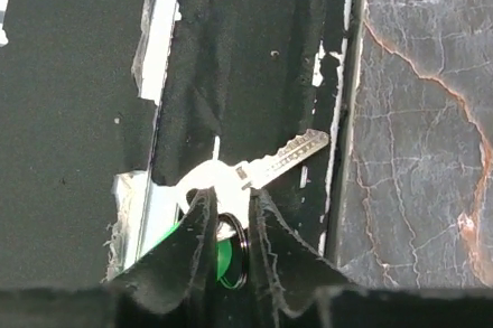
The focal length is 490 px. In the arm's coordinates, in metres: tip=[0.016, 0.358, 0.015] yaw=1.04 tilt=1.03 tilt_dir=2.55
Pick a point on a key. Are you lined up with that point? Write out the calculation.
Key: at (247, 176)
Where the gripper would land if lowered straight down: (232, 198)
Gap right in the image ~ 0.005 m
Gap up in the image ~ 0.007 m
Image right, in the arm's axes = (cos(yaw), sin(yaw)) = (cos(1.04), sin(1.04)) = (0.506, 0.862)
Image up, in the arm's axes = (-sin(yaw), cos(yaw)) = (-0.862, 0.506)
Move = gap right * image right + gap up * image up = 0.005 * (0.506, 0.862) + 0.007 * (-0.862, 0.506) = (-0.004, 0.008) m
Goal = tip + move = (0.016, 0.358) + (-0.004, 0.008) = (0.012, 0.366) m
Length of the move = sqrt((-0.004)**2 + 0.008**2) = 0.009 m
Lined up (within 0.02 m)? 0.009 < 0.02, so yes
